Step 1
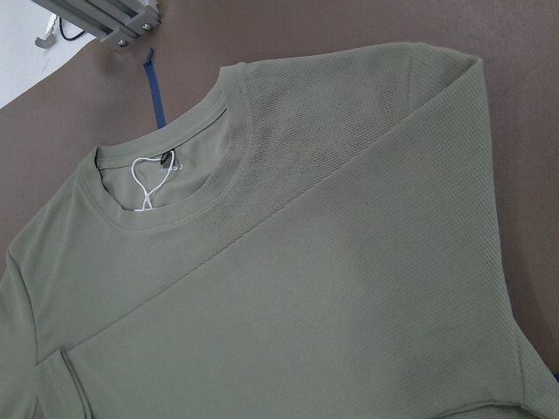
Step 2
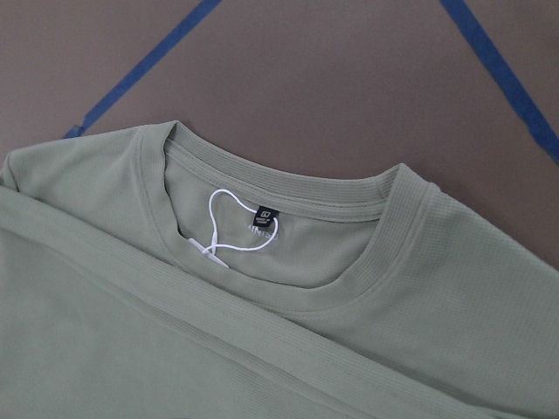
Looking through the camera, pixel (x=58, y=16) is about 31.8 centimeters away.
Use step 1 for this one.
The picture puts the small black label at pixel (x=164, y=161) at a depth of 37.8 centimeters.
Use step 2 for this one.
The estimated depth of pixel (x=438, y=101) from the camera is 23.2 centimeters.
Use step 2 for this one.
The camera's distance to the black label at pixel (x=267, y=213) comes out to 27.3 centimeters.
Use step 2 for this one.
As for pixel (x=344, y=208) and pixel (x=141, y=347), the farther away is pixel (x=141, y=347).
